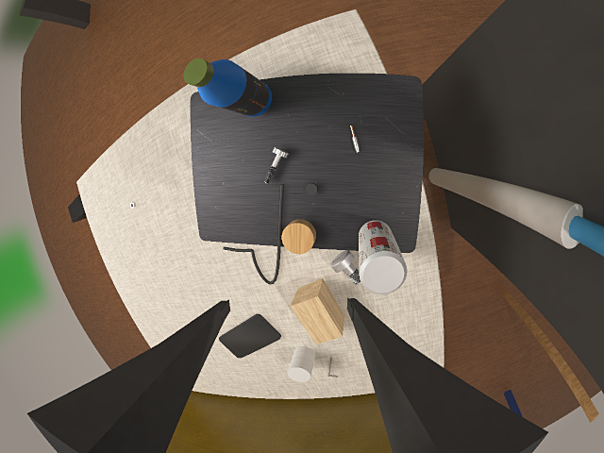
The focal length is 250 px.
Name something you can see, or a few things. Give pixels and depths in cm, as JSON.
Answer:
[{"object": "block", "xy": [318, 311], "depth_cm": 36.7}, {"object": "bottle", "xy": [228, 86], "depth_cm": 23.5}, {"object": "bolt", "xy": [346, 266], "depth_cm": 35.9}, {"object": "can", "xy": [379, 259], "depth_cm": 24.5}, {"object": "plug", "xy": [355, 140], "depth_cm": 33.4}, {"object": "cylinder", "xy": [298, 236], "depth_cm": 37.7}]

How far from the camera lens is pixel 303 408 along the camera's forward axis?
515mm

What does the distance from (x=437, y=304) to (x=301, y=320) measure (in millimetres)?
246

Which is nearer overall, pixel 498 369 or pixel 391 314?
pixel 391 314

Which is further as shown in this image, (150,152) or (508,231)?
(508,231)

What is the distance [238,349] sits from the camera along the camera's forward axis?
0.50m

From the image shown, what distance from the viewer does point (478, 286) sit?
127.4 cm

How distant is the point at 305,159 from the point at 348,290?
0.23 m

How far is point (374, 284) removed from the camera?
25.4 centimetres

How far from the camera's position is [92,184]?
48.5 centimetres

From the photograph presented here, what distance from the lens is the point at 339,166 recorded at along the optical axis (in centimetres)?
35.7

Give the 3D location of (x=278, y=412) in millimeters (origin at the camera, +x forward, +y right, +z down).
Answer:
(517, -61, 489)

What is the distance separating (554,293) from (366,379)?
52.6 cm

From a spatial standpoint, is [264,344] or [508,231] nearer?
[264,344]

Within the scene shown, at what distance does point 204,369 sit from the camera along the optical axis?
57.5cm

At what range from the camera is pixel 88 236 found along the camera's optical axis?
1.94 metres

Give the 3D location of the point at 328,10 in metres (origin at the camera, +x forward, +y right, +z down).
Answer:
(1.013, 0.152, -1.217)

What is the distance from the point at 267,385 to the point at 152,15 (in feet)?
7.93
